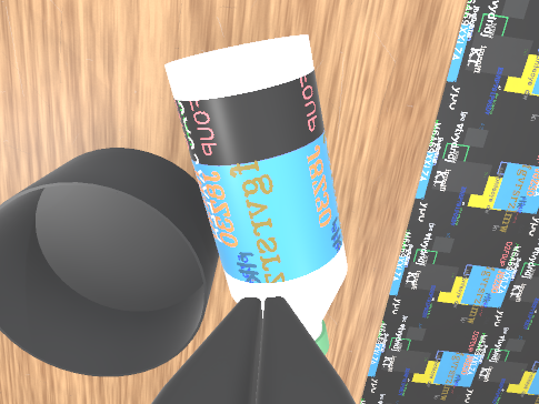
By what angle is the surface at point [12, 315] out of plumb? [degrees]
1 deg
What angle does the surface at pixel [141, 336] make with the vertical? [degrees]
1 deg
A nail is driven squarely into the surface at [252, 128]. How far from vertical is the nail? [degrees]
7 deg
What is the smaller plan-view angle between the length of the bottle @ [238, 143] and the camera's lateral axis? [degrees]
78 deg
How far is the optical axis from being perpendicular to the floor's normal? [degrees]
65 deg
